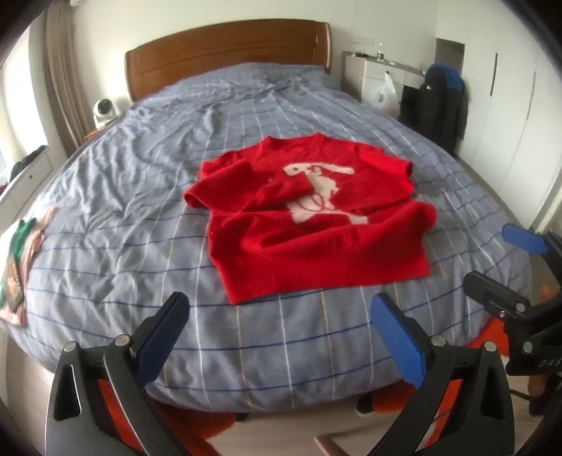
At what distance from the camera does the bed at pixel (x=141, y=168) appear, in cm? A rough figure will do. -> 46
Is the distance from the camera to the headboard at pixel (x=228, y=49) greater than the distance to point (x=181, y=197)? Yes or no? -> Yes
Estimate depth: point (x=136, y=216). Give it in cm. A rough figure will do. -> 34
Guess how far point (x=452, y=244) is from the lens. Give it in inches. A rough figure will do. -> 11
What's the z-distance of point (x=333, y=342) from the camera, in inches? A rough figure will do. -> 9
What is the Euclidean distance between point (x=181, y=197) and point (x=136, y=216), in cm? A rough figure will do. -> 10
